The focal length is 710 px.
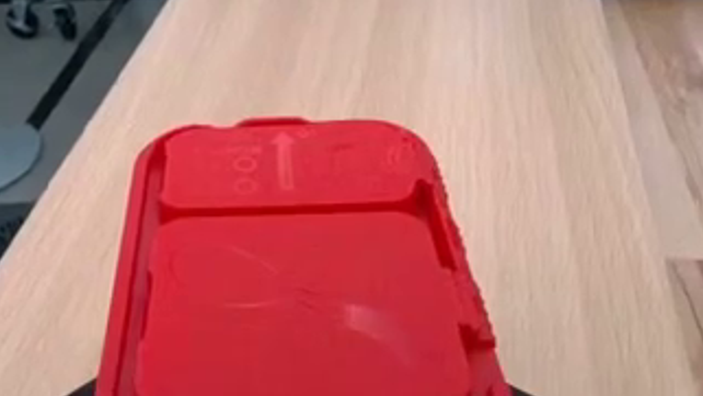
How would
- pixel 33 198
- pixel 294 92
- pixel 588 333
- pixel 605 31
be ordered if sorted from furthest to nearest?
pixel 33 198 > pixel 605 31 > pixel 294 92 > pixel 588 333

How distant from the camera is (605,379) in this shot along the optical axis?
18.0cm

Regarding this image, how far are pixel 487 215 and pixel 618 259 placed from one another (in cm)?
3.8

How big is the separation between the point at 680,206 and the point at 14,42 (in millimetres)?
2701

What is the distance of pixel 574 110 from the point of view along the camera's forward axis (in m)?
0.270

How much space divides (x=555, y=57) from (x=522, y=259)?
0.380ft

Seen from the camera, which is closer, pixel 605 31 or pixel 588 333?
pixel 588 333

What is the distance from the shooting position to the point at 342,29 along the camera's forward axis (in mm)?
325

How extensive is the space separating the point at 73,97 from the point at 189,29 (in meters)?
2.170

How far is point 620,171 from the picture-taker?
0.243m

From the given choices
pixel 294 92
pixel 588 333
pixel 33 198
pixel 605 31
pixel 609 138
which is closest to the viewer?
pixel 588 333

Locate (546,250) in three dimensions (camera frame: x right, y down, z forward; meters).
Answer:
(0.054, 0.016, 0.215)

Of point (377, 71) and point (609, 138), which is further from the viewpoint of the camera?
point (377, 71)

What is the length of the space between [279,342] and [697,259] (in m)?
0.390

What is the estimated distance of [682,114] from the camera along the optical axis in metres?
0.525

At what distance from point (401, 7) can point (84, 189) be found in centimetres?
17.1

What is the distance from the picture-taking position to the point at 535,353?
18.6 centimetres

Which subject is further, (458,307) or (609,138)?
(609,138)

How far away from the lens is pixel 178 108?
0.282 m

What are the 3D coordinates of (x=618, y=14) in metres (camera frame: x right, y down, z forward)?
(0.212, -0.147, 0.639)

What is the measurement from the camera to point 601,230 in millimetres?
221

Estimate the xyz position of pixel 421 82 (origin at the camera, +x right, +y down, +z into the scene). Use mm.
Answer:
(25, -44, 289)

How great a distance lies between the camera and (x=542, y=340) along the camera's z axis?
0.189 metres
